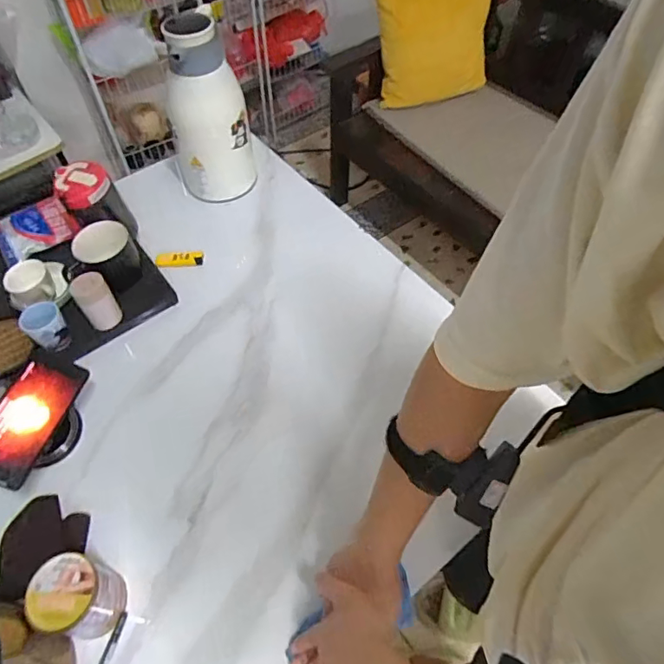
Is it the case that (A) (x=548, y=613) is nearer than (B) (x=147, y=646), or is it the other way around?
(A) (x=548, y=613)

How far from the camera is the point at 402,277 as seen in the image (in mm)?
862

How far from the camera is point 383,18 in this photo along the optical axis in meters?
1.570

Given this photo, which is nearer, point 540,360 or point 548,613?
point 540,360

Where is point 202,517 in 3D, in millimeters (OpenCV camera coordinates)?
(-162, 227, 638)

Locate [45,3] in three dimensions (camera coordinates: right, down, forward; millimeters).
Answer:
(-798, -914, 1275)

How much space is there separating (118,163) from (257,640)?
1.629 m

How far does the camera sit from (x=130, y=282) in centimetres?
86.0

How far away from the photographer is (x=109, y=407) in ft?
2.329

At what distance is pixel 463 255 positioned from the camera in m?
1.819

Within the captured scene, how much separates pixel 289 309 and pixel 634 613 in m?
0.588

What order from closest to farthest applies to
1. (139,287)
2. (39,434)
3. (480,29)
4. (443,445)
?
(443,445), (39,434), (139,287), (480,29)

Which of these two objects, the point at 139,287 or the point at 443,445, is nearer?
the point at 443,445

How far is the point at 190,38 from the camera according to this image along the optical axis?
719 mm

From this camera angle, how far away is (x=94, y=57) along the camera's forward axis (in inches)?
54.64

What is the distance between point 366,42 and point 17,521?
2.666 m

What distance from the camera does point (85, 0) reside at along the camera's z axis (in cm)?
120.6

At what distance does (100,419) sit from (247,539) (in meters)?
0.266

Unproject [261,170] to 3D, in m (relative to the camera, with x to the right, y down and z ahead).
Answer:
(-0.159, -0.364, 1.083)

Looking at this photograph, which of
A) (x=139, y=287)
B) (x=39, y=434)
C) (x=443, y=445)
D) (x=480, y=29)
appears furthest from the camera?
(x=480, y=29)

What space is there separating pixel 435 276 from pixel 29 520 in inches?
58.27

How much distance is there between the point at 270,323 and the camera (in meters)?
0.789

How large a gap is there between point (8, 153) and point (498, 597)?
1.409 metres
